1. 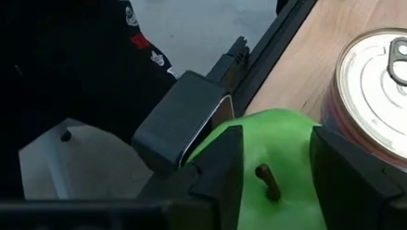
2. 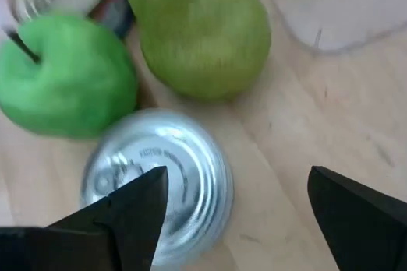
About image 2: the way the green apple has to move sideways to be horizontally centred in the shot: right.
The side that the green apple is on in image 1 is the right.
